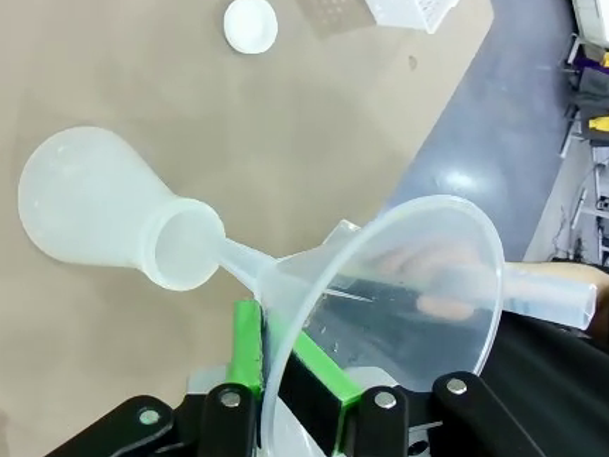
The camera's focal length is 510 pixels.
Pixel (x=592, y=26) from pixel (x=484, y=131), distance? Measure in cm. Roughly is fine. ~168 centimetres
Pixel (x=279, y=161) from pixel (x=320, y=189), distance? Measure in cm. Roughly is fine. ~7 centimetres
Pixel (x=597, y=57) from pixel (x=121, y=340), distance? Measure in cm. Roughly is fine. ~418 centimetres
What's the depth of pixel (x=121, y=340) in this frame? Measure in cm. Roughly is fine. ~42 centimetres
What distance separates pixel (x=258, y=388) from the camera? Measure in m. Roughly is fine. ~0.11 metres
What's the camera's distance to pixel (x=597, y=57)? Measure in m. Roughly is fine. ~3.45 metres
